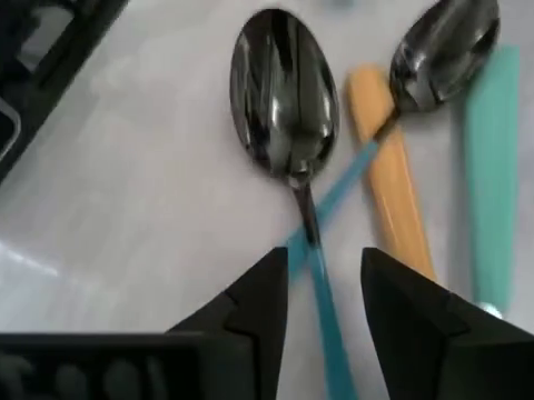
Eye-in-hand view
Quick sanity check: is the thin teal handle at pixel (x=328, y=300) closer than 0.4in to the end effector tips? No
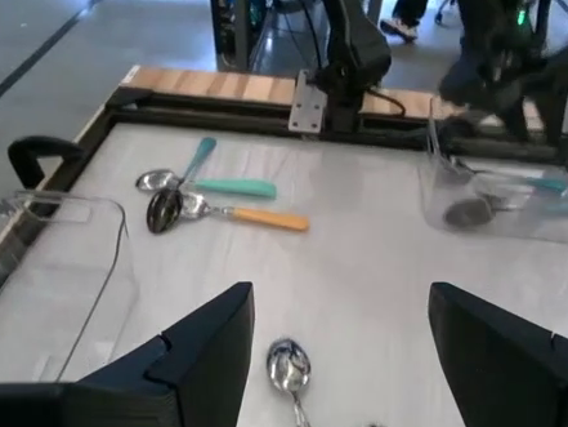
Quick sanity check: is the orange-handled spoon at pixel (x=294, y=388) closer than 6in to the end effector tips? No
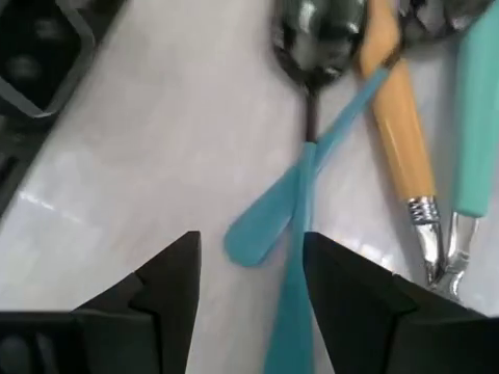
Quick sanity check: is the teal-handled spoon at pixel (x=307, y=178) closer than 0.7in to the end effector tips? No
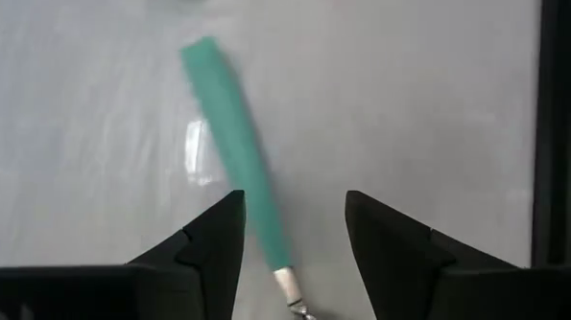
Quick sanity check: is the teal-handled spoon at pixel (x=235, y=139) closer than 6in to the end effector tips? Yes
